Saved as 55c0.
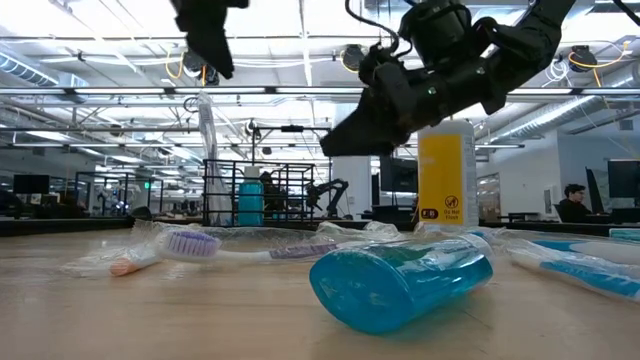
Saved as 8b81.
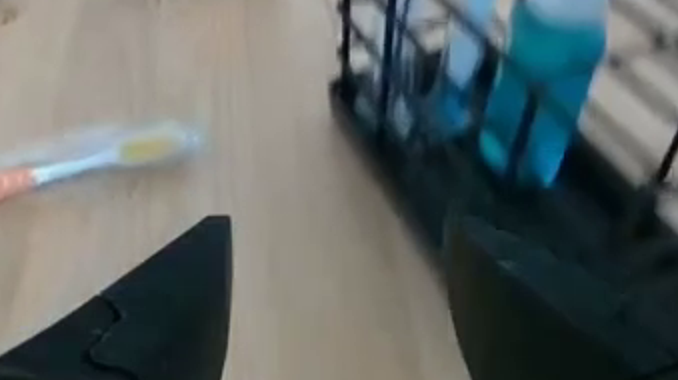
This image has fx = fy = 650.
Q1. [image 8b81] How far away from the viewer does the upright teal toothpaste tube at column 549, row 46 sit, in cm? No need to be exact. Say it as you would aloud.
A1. Twenty centimetres

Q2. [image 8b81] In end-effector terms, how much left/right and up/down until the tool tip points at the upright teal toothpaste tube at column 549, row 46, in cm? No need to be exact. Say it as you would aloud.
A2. Seven centimetres right / one centimetre up

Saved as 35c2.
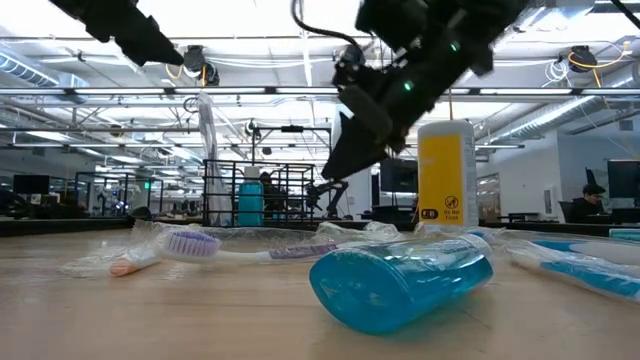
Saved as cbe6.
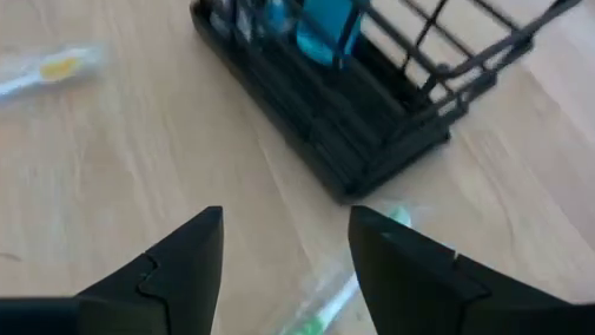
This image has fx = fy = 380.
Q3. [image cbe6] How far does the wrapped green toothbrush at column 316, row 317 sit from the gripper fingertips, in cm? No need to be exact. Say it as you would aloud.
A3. Eight centimetres

